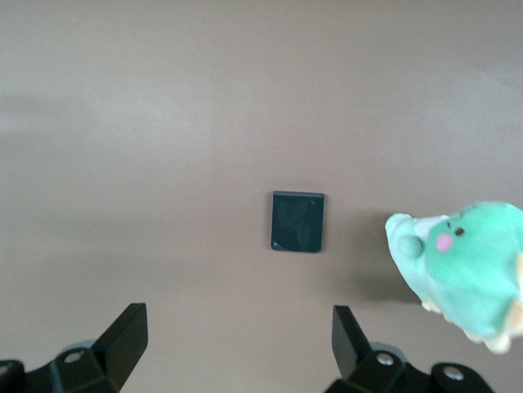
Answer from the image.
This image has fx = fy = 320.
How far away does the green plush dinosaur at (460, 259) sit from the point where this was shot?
11.0 inches
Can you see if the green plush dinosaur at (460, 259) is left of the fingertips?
no
